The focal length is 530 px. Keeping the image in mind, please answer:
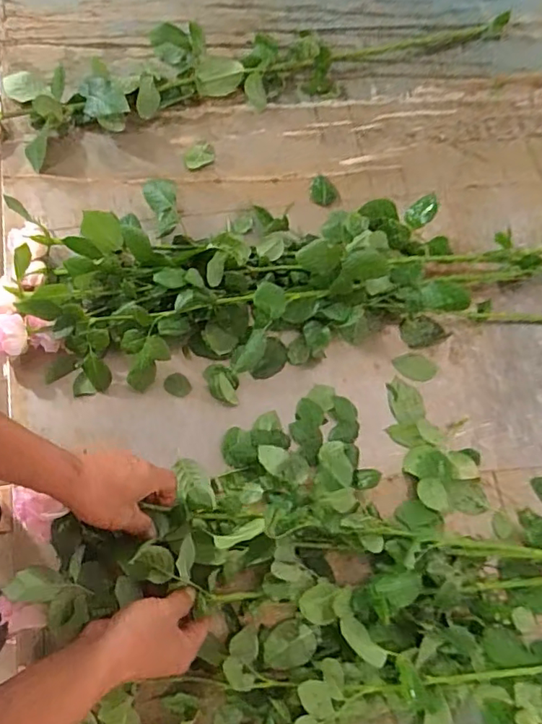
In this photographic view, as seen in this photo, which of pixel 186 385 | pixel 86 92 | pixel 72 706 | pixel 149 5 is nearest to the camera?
pixel 72 706

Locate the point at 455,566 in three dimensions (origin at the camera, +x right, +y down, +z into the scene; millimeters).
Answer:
(178, 223, 616)

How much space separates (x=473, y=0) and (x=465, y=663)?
0.93 metres

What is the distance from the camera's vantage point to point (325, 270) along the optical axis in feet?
2.09

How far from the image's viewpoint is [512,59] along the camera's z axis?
926mm

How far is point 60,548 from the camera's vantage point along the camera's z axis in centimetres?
46.0

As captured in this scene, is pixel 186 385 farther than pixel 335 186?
No

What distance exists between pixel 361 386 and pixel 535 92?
1.755ft

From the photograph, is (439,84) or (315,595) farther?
(439,84)

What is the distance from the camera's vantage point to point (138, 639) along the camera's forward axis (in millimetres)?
408

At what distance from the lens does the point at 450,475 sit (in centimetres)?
65.1

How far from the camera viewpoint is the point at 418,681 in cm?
55.7

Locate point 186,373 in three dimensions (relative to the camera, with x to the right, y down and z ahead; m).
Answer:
(-0.112, 0.018, 0.625)

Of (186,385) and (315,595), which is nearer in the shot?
(315,595)

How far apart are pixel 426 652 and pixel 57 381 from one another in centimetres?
48.1

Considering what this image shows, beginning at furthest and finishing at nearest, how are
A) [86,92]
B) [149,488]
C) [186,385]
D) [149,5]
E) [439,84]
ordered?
1. [439,84]
2. [149,5]
3. [86,92]
4. [186,385]
5. [149,488]

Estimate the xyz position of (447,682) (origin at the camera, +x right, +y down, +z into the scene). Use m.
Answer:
(0.158, 0.321, 0.561)

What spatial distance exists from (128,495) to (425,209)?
20.28 inches

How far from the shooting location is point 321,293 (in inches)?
26.23

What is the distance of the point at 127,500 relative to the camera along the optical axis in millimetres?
456

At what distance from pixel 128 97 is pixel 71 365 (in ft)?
1.24

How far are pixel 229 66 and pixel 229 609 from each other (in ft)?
2.27

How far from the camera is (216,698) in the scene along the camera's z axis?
507 mm
